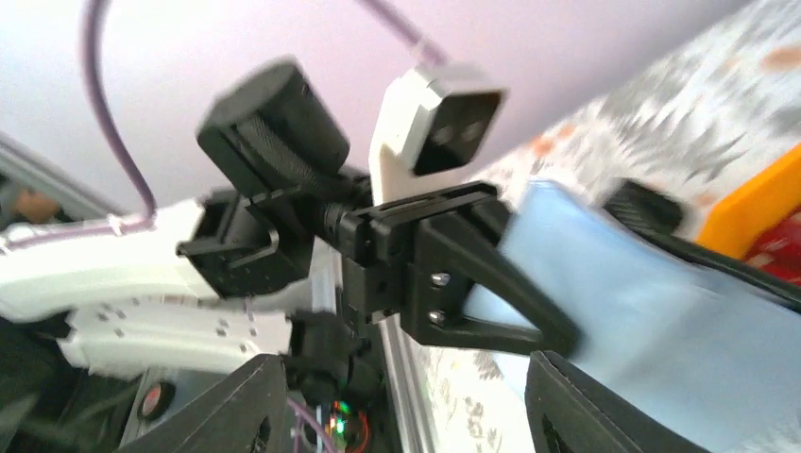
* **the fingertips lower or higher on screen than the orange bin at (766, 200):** lower
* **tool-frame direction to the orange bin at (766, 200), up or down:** down
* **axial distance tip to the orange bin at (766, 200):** 10.2 inches
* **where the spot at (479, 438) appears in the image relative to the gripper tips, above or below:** below
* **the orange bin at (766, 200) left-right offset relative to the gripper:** 12.0 inches right
